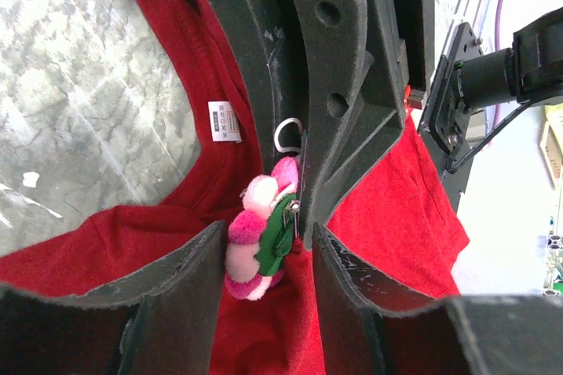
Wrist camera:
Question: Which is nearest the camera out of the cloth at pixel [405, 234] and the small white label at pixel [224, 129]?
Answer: small white label

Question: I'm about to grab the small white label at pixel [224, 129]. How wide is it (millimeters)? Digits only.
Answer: 16

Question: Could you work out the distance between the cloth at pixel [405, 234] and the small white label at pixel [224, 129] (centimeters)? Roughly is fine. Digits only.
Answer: 22

